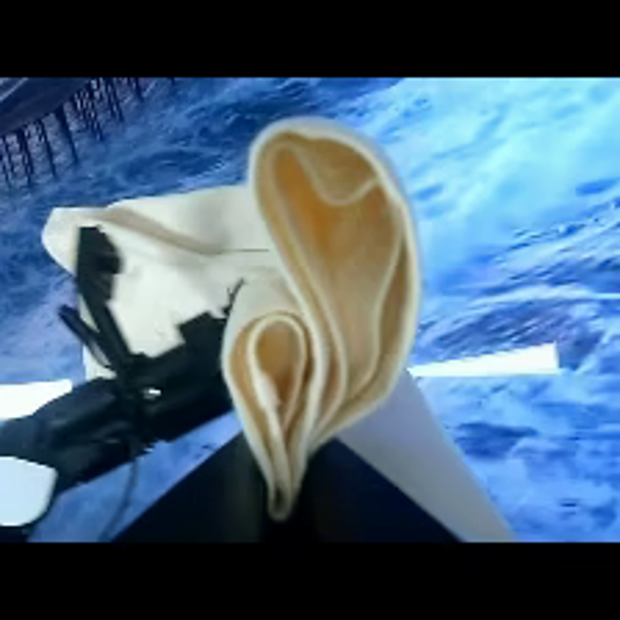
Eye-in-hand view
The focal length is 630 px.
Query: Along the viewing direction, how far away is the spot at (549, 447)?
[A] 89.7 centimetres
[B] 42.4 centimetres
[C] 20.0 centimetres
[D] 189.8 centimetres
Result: B
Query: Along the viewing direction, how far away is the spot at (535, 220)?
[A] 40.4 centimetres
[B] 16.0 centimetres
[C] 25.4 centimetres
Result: A
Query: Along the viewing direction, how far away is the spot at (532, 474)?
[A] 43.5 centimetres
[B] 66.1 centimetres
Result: A
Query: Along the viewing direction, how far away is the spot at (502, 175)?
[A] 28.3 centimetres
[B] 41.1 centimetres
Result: B
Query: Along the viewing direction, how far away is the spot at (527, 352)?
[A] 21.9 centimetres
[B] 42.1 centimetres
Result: B
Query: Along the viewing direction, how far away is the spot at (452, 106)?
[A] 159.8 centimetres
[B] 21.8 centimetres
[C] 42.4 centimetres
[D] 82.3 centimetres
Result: C
